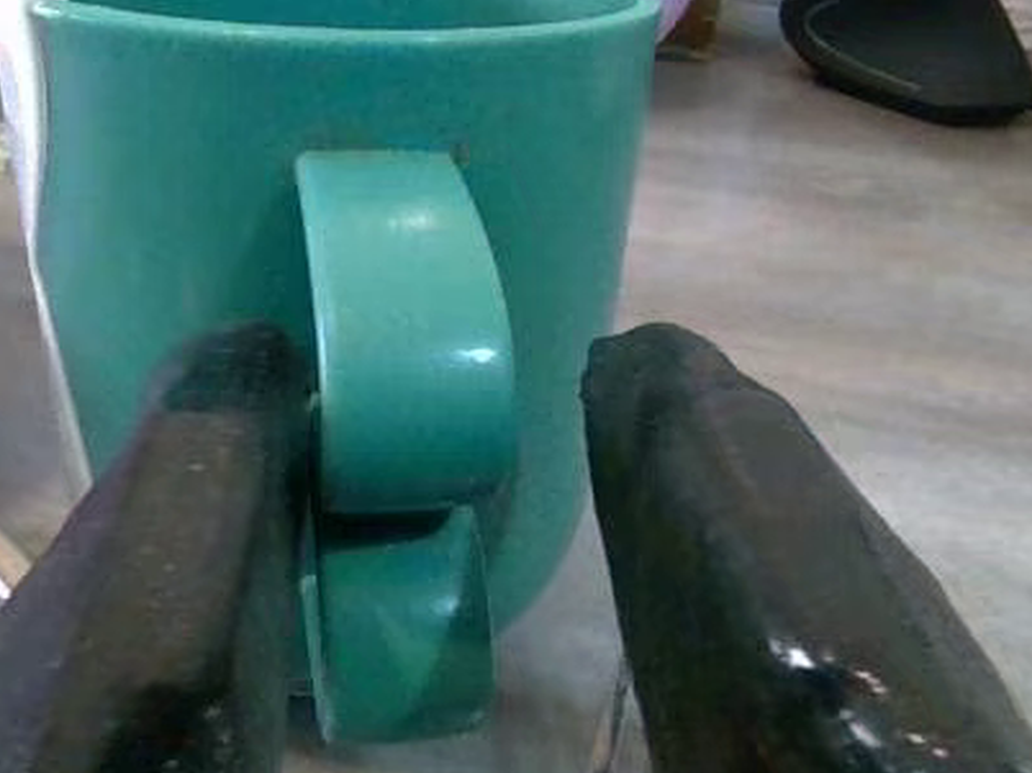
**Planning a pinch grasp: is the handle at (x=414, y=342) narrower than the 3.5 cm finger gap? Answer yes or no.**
Yes

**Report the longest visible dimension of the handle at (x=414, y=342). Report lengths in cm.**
5.7 cm

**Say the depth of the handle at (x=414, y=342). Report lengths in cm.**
8.5 cm

